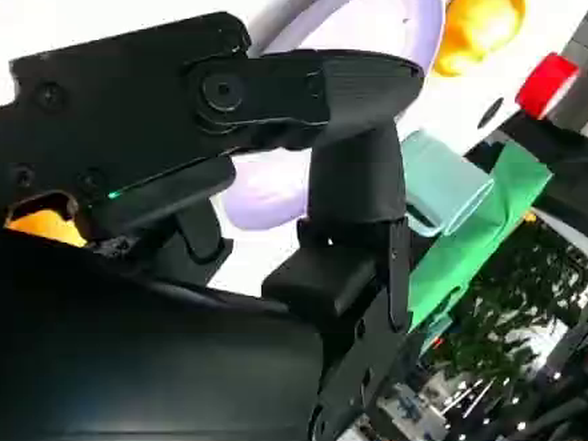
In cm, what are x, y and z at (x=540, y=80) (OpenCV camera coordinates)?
(37.1, -21.1, 75.4)

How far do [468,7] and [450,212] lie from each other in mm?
199

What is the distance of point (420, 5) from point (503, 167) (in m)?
0.918

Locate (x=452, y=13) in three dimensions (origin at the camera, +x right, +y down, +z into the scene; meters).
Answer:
(0.121, -0.159, 0.389)

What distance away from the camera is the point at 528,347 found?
420.9 cm

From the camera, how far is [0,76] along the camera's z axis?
0.624 ft

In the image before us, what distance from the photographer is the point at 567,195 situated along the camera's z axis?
1418 millimetres

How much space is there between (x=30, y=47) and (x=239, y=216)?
170mm

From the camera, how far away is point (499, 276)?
12.591 feet

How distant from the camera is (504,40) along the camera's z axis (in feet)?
1.326

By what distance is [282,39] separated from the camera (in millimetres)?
268

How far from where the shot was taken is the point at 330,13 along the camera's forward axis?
26.4cm

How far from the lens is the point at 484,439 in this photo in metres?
4.703

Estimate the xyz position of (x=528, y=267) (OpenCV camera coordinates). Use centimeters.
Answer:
(178.4, 35.6, 385.7)

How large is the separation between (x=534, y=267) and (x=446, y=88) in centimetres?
377.4

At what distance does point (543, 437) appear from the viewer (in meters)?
4.594

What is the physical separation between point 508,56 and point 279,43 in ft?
1.454

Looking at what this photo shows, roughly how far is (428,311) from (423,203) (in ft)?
1.695
